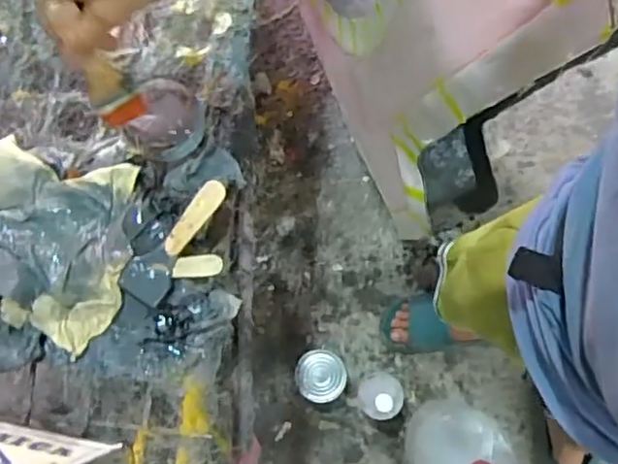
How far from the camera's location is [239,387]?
2.274 ft

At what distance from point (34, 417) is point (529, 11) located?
0.590 metres

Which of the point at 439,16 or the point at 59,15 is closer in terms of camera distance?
the point at 59,15

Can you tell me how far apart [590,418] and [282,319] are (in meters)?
0.836

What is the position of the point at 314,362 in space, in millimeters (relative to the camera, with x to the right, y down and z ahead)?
(11, 250, 1185)

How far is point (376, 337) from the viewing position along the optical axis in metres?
1.273

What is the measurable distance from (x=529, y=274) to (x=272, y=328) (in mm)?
880

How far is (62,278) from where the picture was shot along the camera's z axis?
556 millimetres

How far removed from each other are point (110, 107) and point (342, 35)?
680 millimetres

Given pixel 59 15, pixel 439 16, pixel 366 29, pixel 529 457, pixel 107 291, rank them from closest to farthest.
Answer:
pixel 59 15 < pixel 107 291 < pixel 439 16 < pixel 366 29 < pixel 529 457

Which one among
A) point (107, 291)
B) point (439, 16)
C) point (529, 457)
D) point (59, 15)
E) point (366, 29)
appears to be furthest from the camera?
point (529, 457)

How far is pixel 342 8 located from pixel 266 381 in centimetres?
75.9

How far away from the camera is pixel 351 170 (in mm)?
1330

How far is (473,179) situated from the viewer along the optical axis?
1109 mm

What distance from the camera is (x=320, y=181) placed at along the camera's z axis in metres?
1.332

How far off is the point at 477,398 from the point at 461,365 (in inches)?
2.83

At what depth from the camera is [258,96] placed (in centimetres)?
136.6

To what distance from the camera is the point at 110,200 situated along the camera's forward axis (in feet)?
1.886

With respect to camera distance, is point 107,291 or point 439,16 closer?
point 107,291

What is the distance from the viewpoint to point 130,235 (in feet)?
1.828

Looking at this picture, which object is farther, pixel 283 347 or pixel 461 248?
pixel 283 347

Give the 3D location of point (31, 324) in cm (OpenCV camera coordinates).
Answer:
(-25.0, 8.3, 55.7)

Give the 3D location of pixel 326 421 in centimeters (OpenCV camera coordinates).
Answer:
(3.6, 38.6, 125.6)
